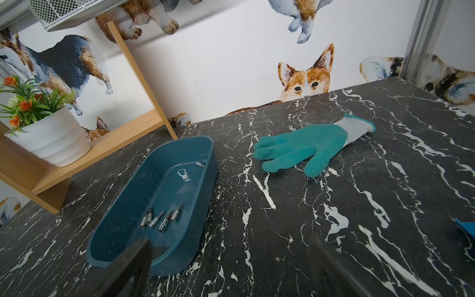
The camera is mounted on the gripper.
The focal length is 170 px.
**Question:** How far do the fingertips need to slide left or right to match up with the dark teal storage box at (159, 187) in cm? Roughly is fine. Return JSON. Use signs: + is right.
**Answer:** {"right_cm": -17}

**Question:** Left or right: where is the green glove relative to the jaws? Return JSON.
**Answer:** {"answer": "right"}

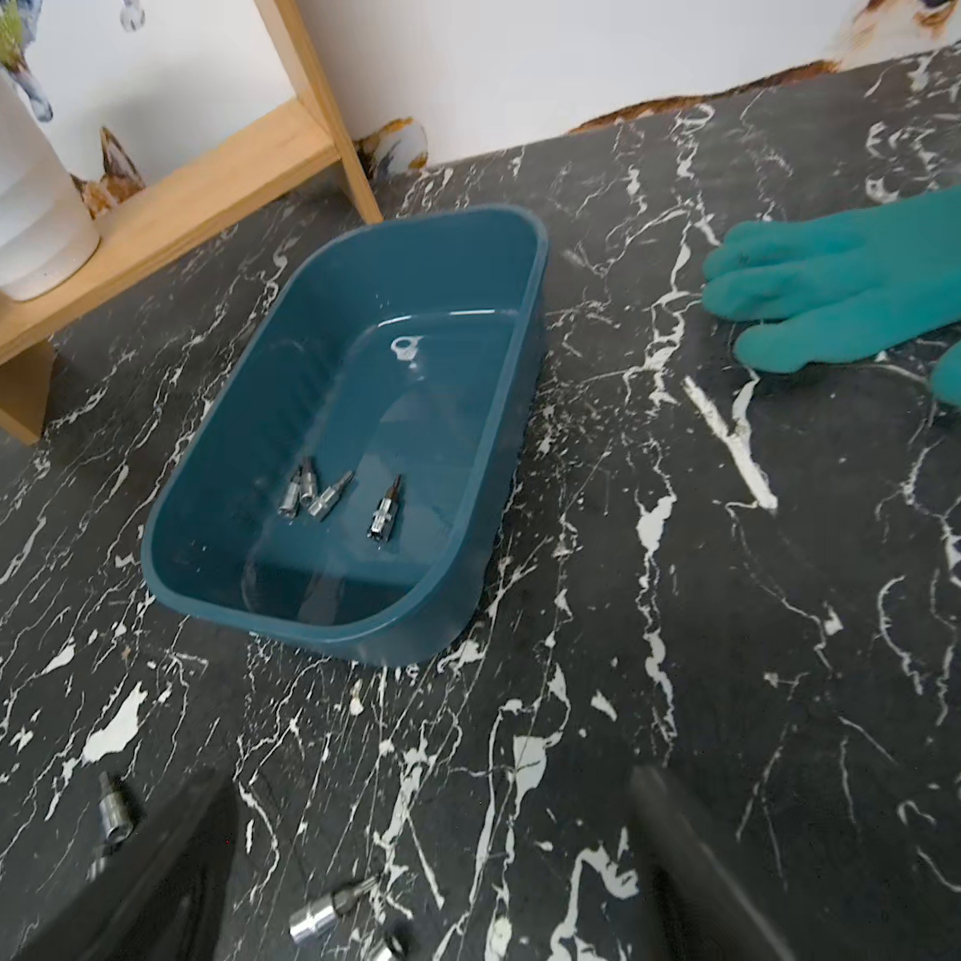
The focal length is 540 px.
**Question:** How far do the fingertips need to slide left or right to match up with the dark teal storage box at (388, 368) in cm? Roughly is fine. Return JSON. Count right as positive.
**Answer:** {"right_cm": -3}

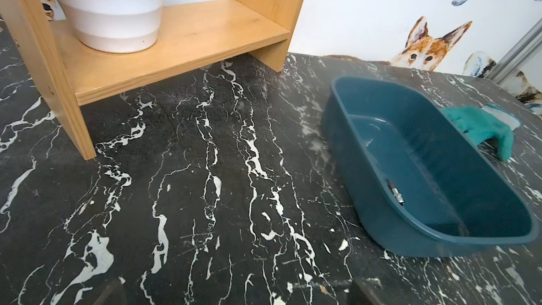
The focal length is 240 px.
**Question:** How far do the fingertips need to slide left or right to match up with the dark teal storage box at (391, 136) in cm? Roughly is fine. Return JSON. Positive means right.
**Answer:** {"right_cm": 25}

